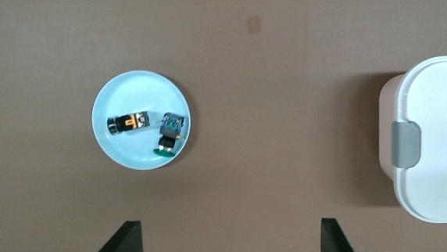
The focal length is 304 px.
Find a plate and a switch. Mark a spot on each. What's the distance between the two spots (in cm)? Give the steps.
Plate: at (117, 95), depth ≈ 57.4 cm
Switch: at (129, 122), depth ≈ 55.5 cm
Difference in the image plane ≈ 5.8 cm
Depth difference = 57.4 - 55.5 = 1.9 cm
Total distance = √(difference in the image plane² + depth difference²) = √(5.8² + 1.9²) = 6.1 cm
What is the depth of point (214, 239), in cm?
59.9
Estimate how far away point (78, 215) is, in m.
0.60
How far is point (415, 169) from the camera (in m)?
0.42
